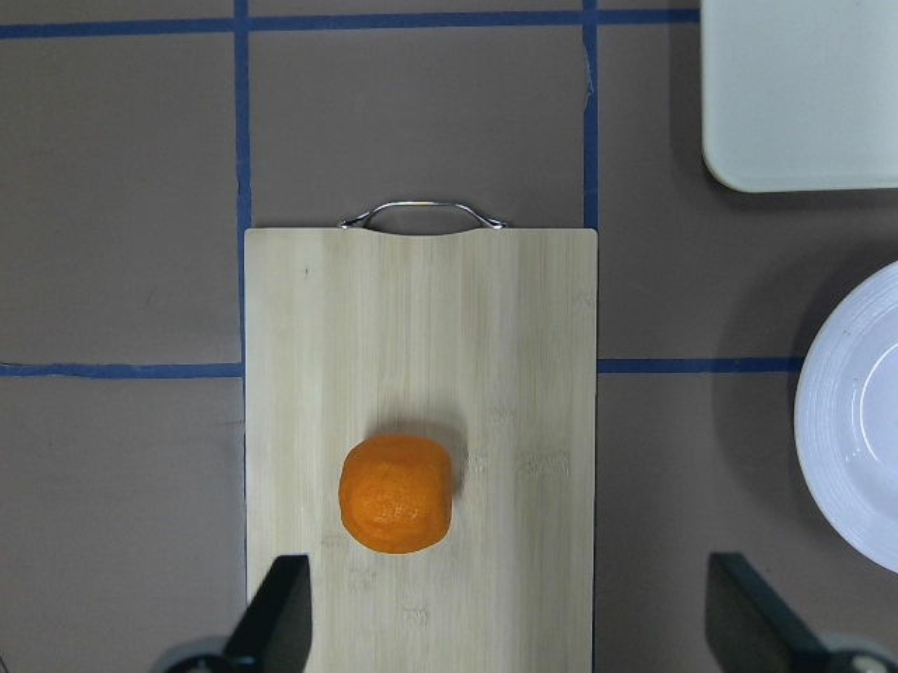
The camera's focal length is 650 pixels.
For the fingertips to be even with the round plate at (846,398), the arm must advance 10.5 inches.
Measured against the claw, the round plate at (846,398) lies right.
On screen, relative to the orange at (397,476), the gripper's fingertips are lower.
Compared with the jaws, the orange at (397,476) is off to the left.
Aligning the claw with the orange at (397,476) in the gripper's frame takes 1.8 inches to the left and 1.9 inches down.
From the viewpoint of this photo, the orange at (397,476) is 15.2 inches away.
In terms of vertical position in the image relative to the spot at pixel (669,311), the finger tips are further down.
